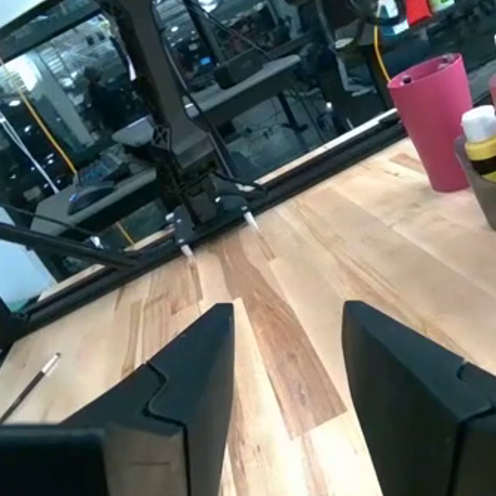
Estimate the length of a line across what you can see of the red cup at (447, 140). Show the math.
Actual span: about 14.3 cm
Edge pixels: (422, 63), (463, 187)
Span in the image = sqrt((463 - 422)^2 + (187 - 63)^2) = 131 px
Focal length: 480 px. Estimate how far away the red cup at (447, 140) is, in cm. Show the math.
Distance = focal length * actual span / span in the image = 480 * 14.3 / 131 = 52.4 cm
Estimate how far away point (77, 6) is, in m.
3.646
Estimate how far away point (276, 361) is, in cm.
41.0
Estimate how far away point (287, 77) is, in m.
1.237
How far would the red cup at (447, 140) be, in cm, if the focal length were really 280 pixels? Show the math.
Distance = focal length * actual span / span in the image = 280 * 14.3 / 131 = 30.6 cm
